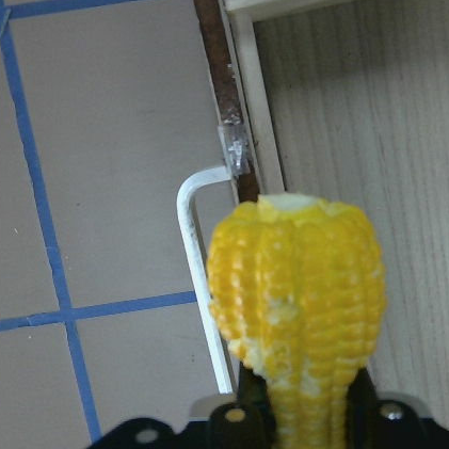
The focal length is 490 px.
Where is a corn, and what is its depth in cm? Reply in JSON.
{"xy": [295, 272], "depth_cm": 12.0}
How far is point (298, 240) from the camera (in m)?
0.12
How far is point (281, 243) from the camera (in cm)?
12.1
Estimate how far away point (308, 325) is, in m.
0.12
